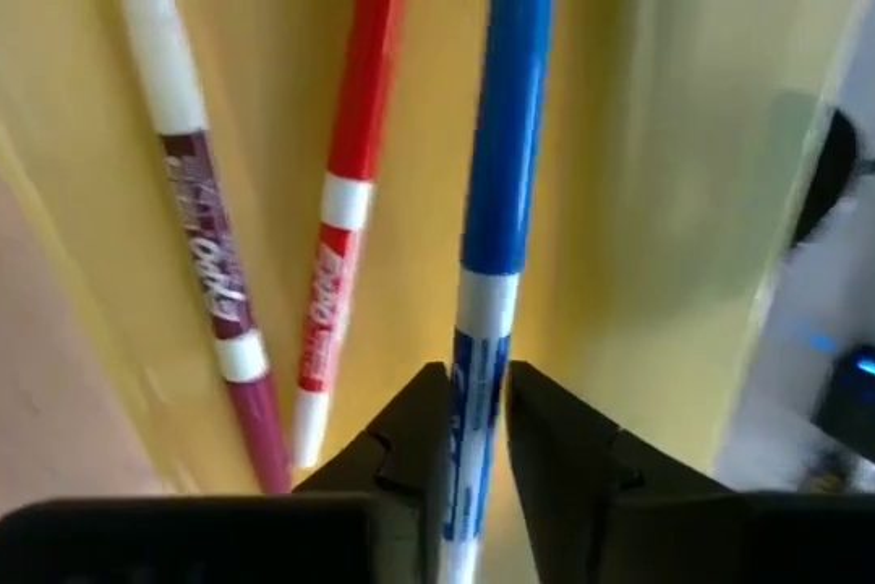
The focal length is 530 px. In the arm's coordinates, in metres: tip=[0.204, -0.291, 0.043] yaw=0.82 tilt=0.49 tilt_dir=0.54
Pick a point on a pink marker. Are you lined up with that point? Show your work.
Pink marker: pixel (164, 59)
Spot straight below the gripper: (388, 286)
Gap right in the image ≈ -0.045 m
Gap up in the image ≈ 0.060 m
Image right, in the arm's axes = (cos(yaw), sin(yaw)) = (cos(0.82), sin(0.82)) = (0.682, 0.731)
Image up, in the arm's axes = (-sin(yaw), cos(yaw)) = (-0.731, 0.682)
Move = gap right × image right + gap up × image up = -0.045 × (0.682, 0.731) + 0.060 × (-0.731, 0.682) = (-0.075, 0.008) m
Target = tip + move = (0.204, -0.291) + (-0.075, 0.008) = (0.129, -0.283) m
Distance to move = √((-0.075)² + 0.008²) = 0.075 m
Lined up (within 0.02 m)? 0.075 ≥ 0.02, so no
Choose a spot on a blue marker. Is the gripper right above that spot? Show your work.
Blue marker: pixel (473, 399)
Spot straight below the gripper: (388, 286)
Gap right in the image ≈ -0.009 m (as if seen from straight overhead; perspective puts the point's pixel right of the landing spot)
Gap up in the image ≈ 0.008 m (as if seen from straight overhead; perspective puts the point's pixel below the landing spot)
Image right, in the arm's axes = (cos(yaw), sin(yaw)) = (cos(0.82), sin(0.82)) = (0.682, 0.731)
Image up, in the arm's axes = (-sin(yaw), cos(yaw)) = (-0.731, 0.682)
Move = gap right × image right + gap up × image up = -0.009 × (0.682, 0.731) + 0.008 × (-0.731, 0.682) = (-0.012, -0.001) m
Target = tip + move = (0.204, -0.291) + (-0.012, -0.001) = (0.192, -0.292) m
Distance to move = √((-0.012)² + (-0.001)²) = 0.012 m
Lined up (within 0.02 m)? 0.012 < 0.02, so yes
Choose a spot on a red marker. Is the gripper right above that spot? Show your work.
Red marker: pixel (358, 83)
Spot straight below the gripper: (388, 286)
Gap right in the image ≈ -0.007 m
Gap up in the image ≈ 0.054 m
Image right, in the arm's axes = (cos(yaw), sin(yaw)) = (cos(0.82), sin(0.82)) = (0.682, 0.731)
Image up, in the arm's axes = (-sin(yaw), cos(yaw)) = (-0.731, 0.682)
Move = gap right × image right + gap up × image up = -0.007 × (0.682, 0.731) + 0.054 × (-0.731, 0.682) = (-0.044, 0.032) m
Target = tip + move = (0.204, -0.291) + (-0.044, 0.032) = (0.160, -0.259) m
Distance to move = √((-0.044)² + 0.032²) = 0.054 m
Lined up (within 0.02 m)? 0.054 ≥ 0.02, so no
